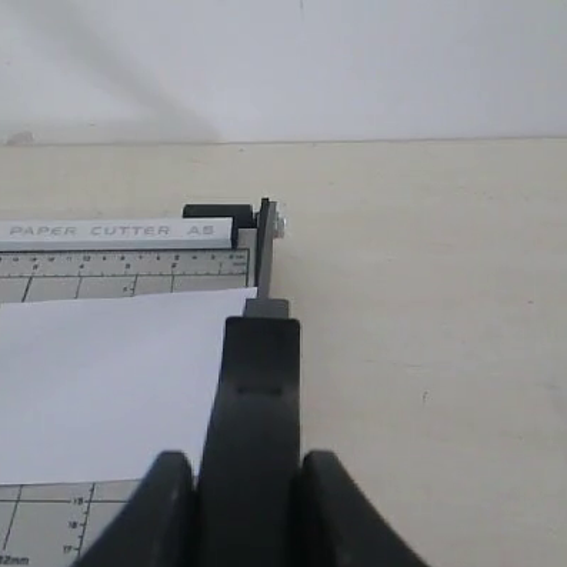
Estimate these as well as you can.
Prompt: Give the lateral move that would center the gripper on the paper at <93, 386>.
Response: Left 0.069 meters

Prompt: what is distance of the paper at <93, 386> to the camera
Response: 0.327 meters

